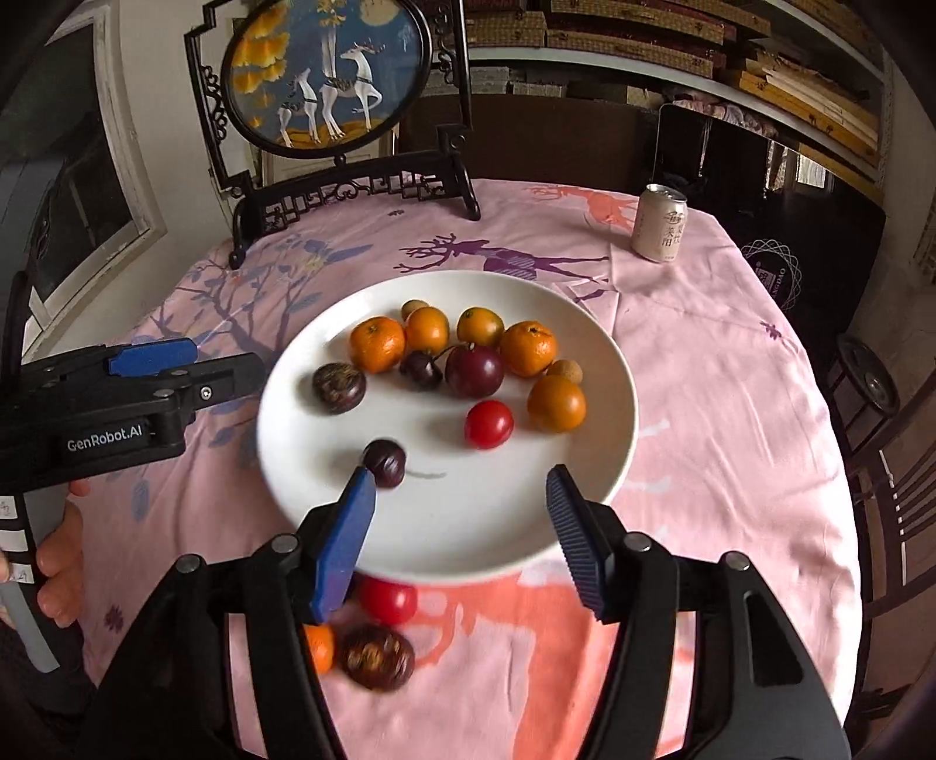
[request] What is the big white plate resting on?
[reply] A pink patterned cloth
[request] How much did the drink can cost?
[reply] Can't tell from the photo
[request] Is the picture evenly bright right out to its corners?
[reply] No, the corners are dark
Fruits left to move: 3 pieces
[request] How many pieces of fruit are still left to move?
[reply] There are 3 pieces of fruit left to move.
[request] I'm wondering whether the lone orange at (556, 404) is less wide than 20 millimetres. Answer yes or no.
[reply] no
